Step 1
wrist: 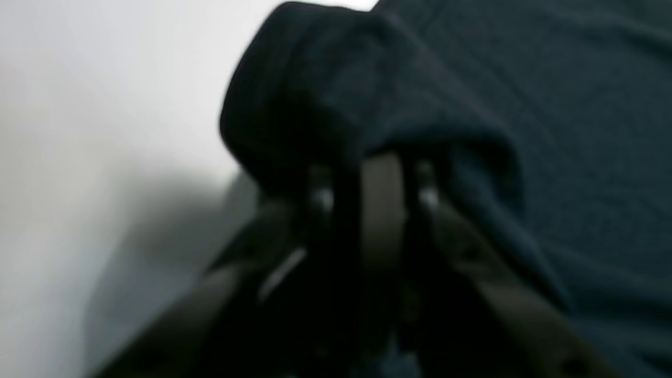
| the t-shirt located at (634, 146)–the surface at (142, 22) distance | 26.0 cm. |
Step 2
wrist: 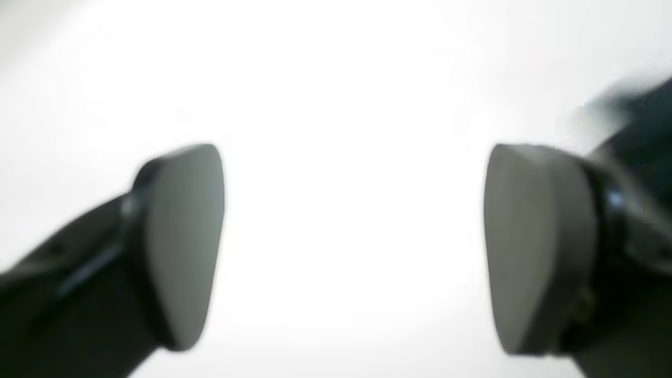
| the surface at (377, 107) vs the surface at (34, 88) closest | The surface at (377, 107). |
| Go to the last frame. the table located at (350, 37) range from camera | 29.9 cm. |
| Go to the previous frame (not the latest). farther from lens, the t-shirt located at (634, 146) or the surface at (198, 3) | The t-shirt located at (634, 146). |
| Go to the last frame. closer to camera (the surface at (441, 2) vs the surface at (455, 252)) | The surface at (455, 252). |
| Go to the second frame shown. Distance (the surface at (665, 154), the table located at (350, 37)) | 17.8 cm. |
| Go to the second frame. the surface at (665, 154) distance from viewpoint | 20.8 cm. |
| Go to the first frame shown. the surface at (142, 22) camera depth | 20.7 cm. |
